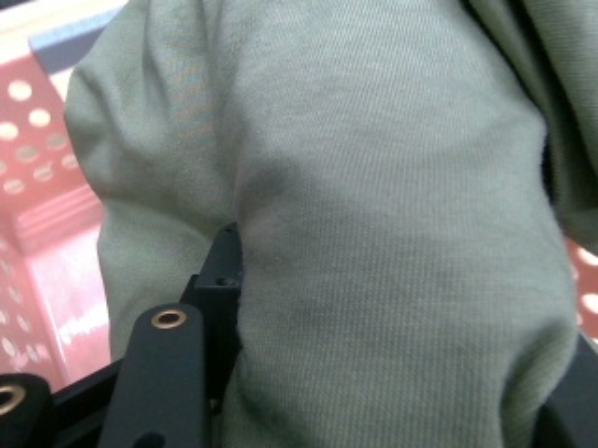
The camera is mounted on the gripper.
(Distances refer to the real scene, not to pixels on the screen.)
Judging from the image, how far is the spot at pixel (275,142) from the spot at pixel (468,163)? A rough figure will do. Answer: Approx. 3cm.
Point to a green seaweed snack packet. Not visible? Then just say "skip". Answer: skip
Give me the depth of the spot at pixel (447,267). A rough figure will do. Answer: Approx. 6cm.
